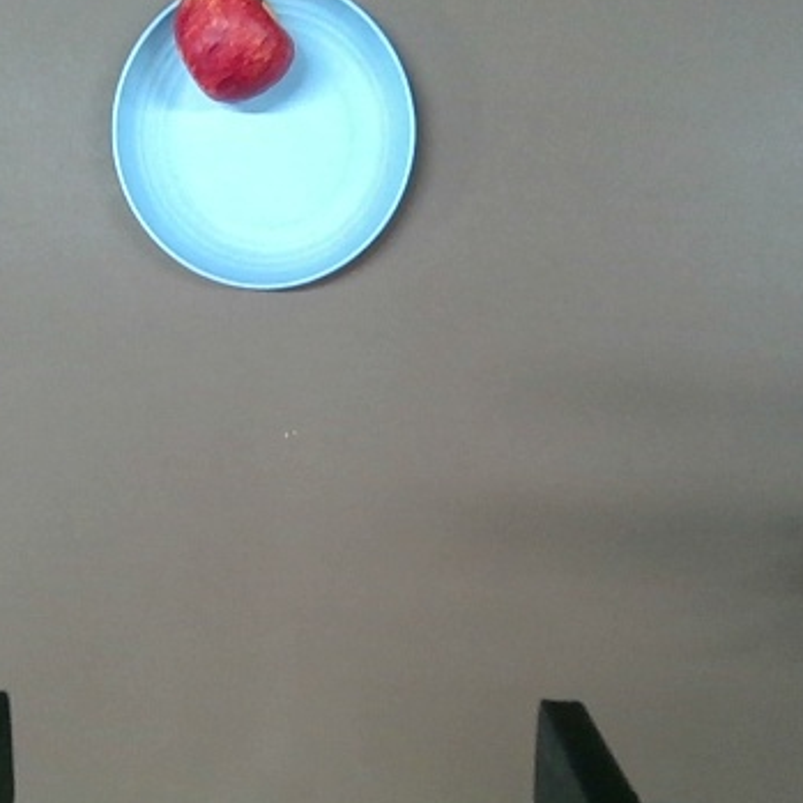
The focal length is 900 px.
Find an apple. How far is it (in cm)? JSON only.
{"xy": [235, 37], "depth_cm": 52.3}
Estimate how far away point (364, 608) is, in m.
0.66
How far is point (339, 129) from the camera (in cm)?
58.8
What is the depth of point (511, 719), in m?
0.67
